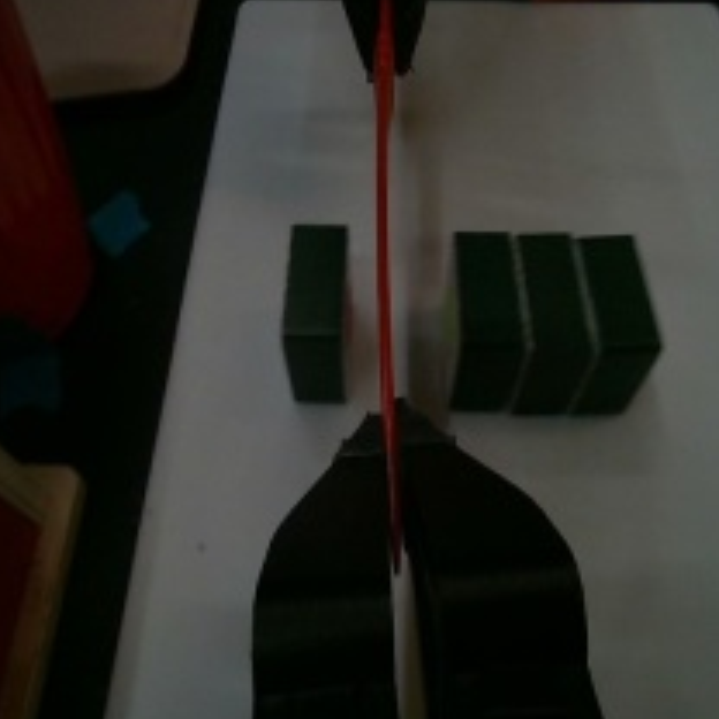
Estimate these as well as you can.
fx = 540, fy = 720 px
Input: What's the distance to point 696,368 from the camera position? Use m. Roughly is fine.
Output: 0.16 m.
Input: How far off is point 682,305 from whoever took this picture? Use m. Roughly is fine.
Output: 0.17 m.
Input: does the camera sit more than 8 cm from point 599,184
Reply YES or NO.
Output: YES.
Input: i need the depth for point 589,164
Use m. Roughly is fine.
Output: 0.20 m.
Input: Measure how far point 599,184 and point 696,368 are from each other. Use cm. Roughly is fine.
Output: 6 cm.
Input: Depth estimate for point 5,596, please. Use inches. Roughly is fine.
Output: 6 in.
